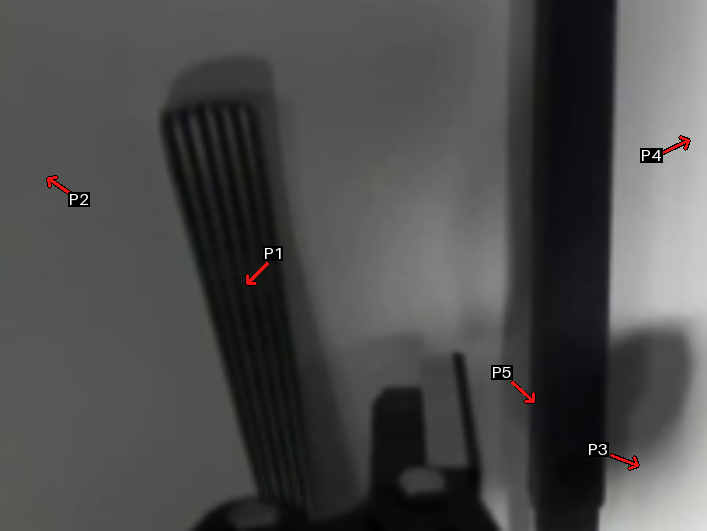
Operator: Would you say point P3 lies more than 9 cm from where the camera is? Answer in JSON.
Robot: {"result": true}
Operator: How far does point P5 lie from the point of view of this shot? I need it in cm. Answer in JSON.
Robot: {"result_cm": 17}
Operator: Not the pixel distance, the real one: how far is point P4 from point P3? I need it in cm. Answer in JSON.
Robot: {"result_cm": 6}
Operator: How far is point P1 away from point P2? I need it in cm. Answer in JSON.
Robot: {"result_cm": 3}
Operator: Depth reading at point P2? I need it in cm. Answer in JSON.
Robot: {"result_cm": 15}
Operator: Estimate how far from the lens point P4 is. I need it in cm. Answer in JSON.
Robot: {"result_cm": 16}
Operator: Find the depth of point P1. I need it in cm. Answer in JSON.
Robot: {"result_cm": 16}
